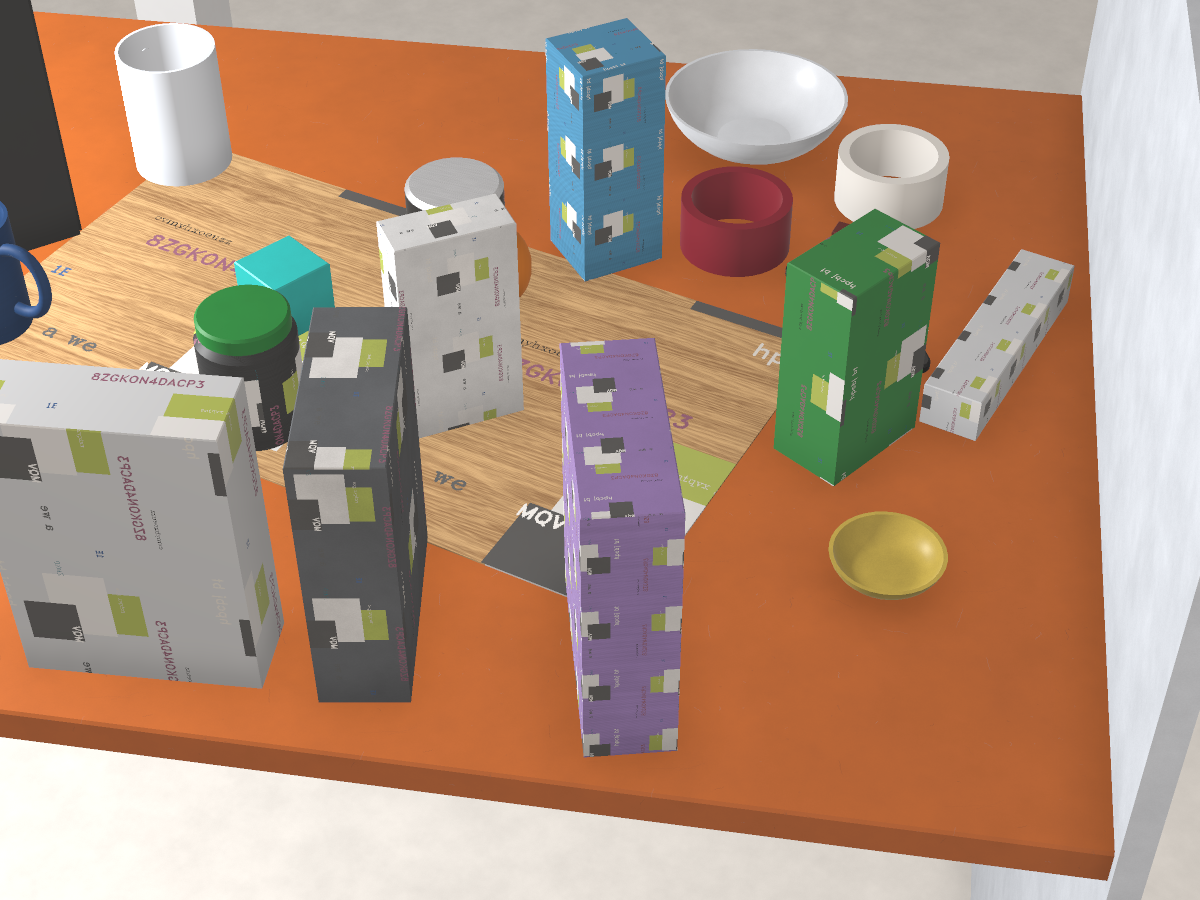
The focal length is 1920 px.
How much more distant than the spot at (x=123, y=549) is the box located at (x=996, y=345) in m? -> 0.28 metres
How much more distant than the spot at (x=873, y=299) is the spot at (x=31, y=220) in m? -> 0.30 metres
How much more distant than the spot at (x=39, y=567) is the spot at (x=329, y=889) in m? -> 0.88 metres
